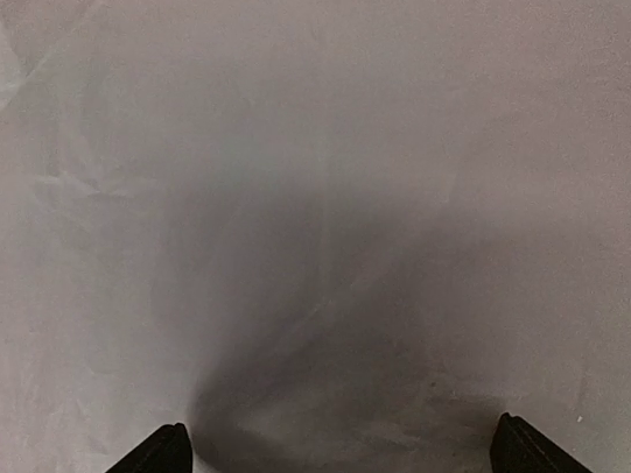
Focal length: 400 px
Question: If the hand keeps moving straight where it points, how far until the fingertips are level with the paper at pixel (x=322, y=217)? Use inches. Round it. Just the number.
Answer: 1

